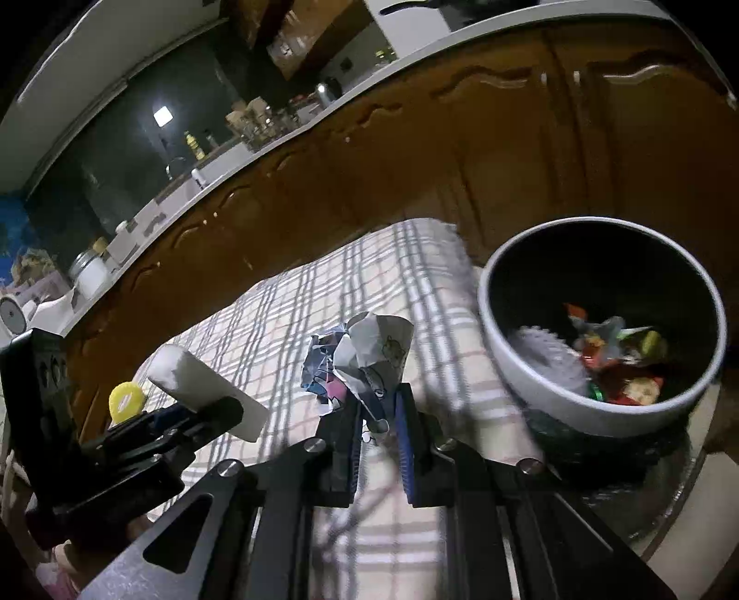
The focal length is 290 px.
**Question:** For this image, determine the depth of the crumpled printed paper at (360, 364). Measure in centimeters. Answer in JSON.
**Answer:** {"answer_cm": 11.3}

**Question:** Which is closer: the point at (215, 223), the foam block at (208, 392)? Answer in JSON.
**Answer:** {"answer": "foam block at (208, 392)"}

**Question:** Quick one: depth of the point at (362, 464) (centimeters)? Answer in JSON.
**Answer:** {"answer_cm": 15.8}

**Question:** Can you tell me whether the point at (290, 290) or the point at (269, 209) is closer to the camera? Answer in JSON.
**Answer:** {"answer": "point at (290, 290)"}

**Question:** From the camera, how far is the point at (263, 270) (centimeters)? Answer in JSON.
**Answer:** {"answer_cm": 138.8}

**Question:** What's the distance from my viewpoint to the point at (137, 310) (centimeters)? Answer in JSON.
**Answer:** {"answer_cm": 109.5}

